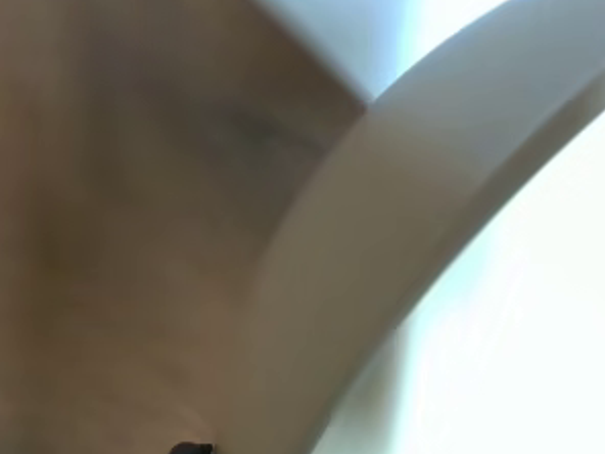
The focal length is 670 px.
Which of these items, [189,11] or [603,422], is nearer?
[603,422]

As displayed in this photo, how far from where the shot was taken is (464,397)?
0.134 m

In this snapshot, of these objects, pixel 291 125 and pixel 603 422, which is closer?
pixel 603 422

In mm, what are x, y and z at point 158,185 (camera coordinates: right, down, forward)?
(-95, -27, 427)

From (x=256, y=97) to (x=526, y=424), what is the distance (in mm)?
386

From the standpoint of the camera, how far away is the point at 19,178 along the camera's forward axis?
1.219 ft

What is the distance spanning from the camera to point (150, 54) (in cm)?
44.6

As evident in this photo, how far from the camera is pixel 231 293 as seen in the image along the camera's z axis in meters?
0.440

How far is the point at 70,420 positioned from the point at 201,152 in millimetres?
196

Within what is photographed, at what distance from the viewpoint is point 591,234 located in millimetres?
130

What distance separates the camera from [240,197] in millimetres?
462

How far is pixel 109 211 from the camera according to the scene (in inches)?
15.80

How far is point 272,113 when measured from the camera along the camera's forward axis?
497mm

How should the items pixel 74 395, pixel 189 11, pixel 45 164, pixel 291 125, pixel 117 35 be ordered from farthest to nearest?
pixel 291 125
pixel 189 11
pixel 117 35
pixel 45 164
pixel 74 395

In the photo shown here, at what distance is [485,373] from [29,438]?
28.9 cm

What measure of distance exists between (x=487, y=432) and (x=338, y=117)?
0.418 meters

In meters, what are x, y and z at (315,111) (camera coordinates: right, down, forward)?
(0.008, -0.089, 0.522)

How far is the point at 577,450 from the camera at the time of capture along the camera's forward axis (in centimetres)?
14.1

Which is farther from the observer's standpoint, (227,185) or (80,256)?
(227,185)

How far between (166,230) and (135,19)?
149 millimetres

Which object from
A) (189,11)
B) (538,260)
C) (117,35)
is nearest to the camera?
(538,260)

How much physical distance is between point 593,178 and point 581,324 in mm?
30

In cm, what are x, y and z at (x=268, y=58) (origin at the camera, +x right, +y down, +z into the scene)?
(-2.7, -12.8, 50.7)
